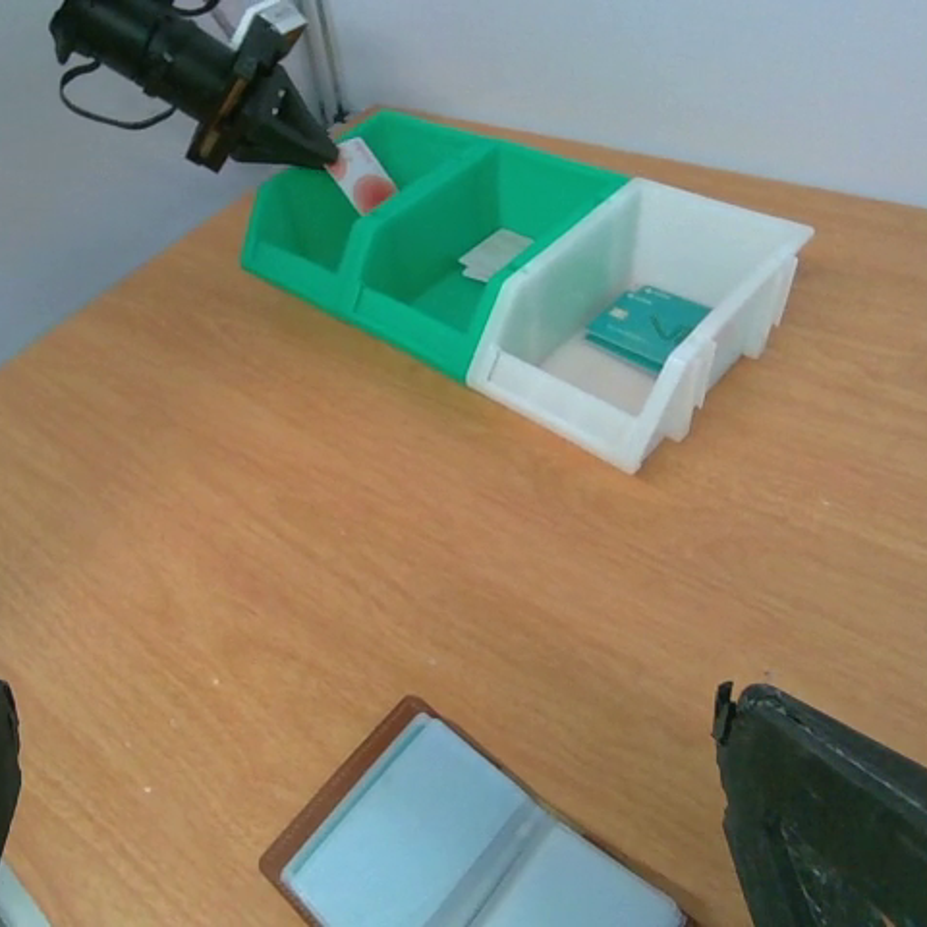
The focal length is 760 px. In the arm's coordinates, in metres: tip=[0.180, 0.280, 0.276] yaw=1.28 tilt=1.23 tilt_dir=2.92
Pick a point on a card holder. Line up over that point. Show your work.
Card holder: at (423, 835)
Spot straight below the gripper: below the picture
Offset right in the picture ≈ -0.020 m
Offset up in the picture ≈ 0.065 m
Picture right, in the arm's axes = (cos(yaw), sin(yaw)) = (cos(1.28), sin(1.28)) = (0.287, 0.958)
Picture up, in the arm's axes = (-sin(yaw), cos(yaw)) = (-0.958, 0.287)
Move = offset right · picture right + offset up · picture up = -0.020 · (0.287, 0.958) + 0.065 · (-0.958, 0.287) = (-0.068, -0.001) m
New position = tip + move = (0.180, 0.280) + (-0.068, -0.001) = (0.112, 0.279) m
Distance to move = √((-0.068)² + (-0.001)²) = 0.068 m
Already lined up (within 0.02 m)? 0.068 ≥ 0.02, so no
